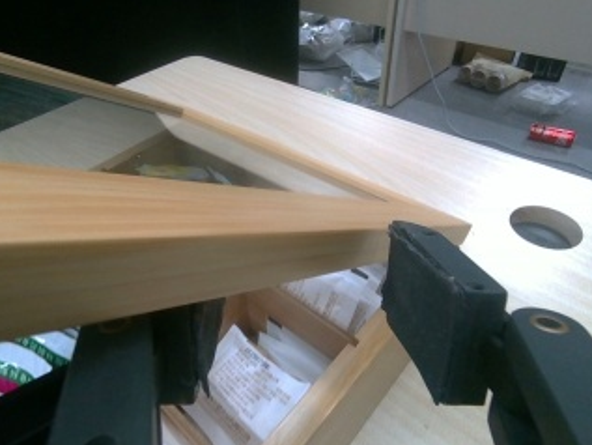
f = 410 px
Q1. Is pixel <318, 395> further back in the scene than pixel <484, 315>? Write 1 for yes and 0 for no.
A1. 1

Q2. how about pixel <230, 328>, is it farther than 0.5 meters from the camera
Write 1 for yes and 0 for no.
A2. 0

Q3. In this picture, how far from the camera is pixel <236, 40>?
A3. 1.179 meters

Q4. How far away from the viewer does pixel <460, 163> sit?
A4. 0.394 meters

